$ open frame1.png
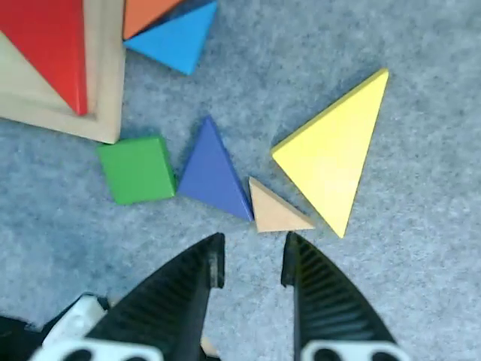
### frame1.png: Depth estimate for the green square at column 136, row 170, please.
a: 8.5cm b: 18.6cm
b

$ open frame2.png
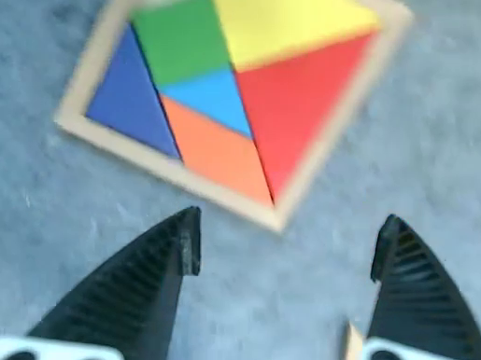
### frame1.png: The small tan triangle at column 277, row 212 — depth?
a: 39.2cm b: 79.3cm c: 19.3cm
c

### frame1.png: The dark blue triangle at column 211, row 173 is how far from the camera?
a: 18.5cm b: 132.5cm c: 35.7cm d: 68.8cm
a

